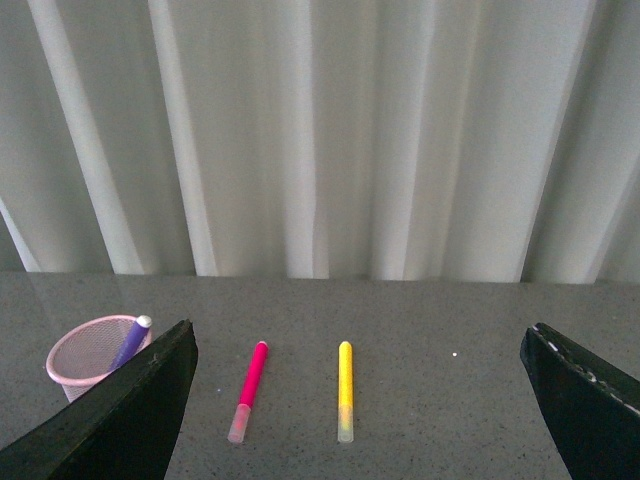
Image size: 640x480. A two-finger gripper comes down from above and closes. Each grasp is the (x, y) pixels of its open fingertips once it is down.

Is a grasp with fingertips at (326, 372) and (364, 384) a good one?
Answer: Yes

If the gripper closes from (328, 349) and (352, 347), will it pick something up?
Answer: No

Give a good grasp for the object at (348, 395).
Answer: [[329, 381], [361, 382]]

